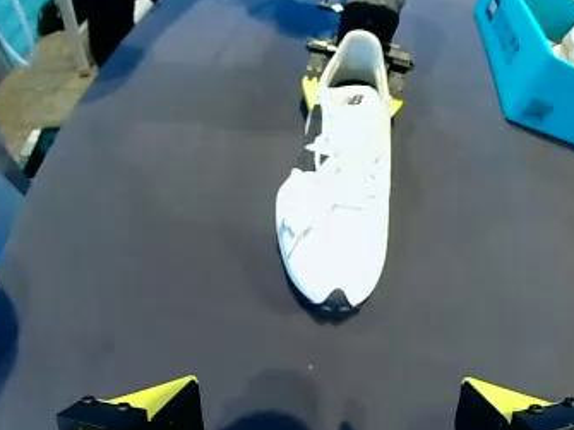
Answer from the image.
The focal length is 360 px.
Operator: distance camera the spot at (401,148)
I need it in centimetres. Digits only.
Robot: 42.6
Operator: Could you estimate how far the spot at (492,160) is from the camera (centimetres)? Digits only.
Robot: 42.4
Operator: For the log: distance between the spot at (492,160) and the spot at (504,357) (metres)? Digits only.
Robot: 0.259
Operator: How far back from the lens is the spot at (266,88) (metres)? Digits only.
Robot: 0.471
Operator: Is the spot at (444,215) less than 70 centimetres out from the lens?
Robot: yes
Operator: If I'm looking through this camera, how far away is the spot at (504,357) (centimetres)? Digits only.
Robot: 30.4
